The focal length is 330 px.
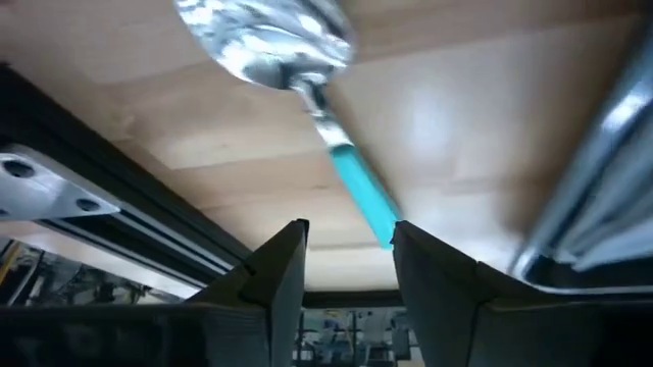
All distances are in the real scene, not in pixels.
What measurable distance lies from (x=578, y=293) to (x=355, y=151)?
0.744 ft

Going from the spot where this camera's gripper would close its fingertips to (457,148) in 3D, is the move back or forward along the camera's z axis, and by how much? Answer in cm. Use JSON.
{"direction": "forward", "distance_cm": 3.7}

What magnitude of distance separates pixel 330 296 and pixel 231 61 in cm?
33.6

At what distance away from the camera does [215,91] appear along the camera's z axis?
4.74 inches

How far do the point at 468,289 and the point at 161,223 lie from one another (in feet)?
0.58

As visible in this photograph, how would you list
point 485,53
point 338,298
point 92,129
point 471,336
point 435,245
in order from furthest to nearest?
point 338,298, point 92,129, point 485,53, point 435,245, point 471,336

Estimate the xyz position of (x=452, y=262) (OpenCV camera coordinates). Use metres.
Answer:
(0.028, 0.018, 0.073)

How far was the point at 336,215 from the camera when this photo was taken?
0.21 m

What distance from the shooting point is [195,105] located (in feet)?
0.42

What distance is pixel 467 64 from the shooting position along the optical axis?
0.356 ft

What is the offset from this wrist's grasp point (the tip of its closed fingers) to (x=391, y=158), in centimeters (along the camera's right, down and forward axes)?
(2.1, -3.0, 4.5)

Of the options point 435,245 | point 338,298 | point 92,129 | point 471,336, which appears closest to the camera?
point 471,336

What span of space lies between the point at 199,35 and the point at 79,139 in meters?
0.09

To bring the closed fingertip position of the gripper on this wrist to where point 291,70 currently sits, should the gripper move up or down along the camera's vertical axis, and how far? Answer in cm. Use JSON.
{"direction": "up", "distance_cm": 5.4}

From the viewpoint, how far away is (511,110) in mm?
125

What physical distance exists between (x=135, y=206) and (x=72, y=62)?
0.08m

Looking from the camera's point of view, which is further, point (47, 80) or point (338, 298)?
point (338, 298)

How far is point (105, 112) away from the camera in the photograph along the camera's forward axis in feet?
0.43

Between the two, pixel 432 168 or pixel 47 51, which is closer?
pixel 47 51

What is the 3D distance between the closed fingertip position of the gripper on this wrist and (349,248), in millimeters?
154

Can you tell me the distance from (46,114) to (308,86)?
0.338 ft

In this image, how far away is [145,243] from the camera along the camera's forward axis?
23.7cm

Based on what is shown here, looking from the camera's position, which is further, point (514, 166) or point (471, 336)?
point (514, 166)

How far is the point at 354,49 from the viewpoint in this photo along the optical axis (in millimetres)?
104

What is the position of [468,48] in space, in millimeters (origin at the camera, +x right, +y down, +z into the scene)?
(45, -42, 103)

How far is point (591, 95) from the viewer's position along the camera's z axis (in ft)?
0.39

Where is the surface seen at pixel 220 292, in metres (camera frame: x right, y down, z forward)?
(-0.020, 0.021, 0.063)
